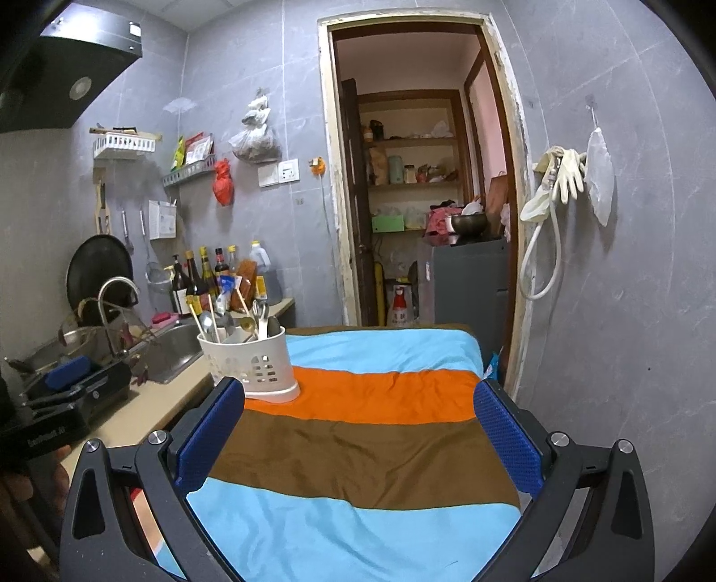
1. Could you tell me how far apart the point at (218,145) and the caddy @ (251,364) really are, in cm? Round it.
They're about 102 cm apart.
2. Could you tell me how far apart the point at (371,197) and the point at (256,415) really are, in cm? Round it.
They're about 211 cm apart.
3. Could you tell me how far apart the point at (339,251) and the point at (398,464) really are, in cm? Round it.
They're about 84 cm apart.
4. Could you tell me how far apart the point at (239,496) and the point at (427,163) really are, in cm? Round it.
They're about 242 cm apart.
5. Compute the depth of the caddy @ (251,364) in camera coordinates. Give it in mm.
Looks like 444 mm.
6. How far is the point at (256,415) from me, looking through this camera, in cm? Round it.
42 cm.
